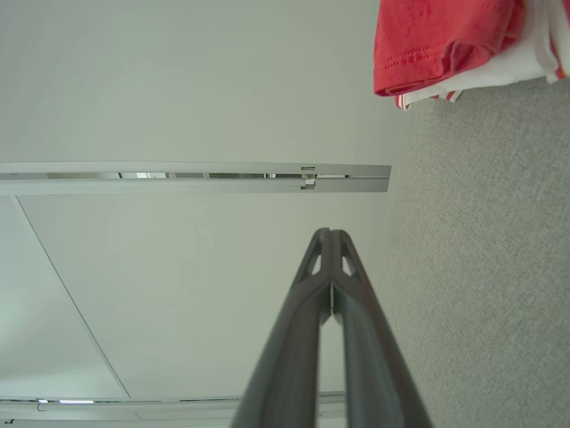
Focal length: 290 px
1. Could you estimate how far the point at [170, 173] is from the camera?
roughly 50.1 cm
2. Report the point-to-point distance between the point at [94, 245] and the point at [130, 412].
roughly 54.1 cm
3. Hey, which is nearer the camera, the point at [154, 227] or the point at [151, 333]?
the point at [154, 227]
4. How far from the camera would you say the point at [555, 130] is?
roughly 12.6 cm
5. Determine the distance from the point at [555, 130] to the point at [366, 131].
roughly 35.5 cm
6. distance from camera to the point at [130, 412]?
roughly 82.4 cm
7. Quick one: depth of the point at [366, 131]?
roughly 46.8 cm
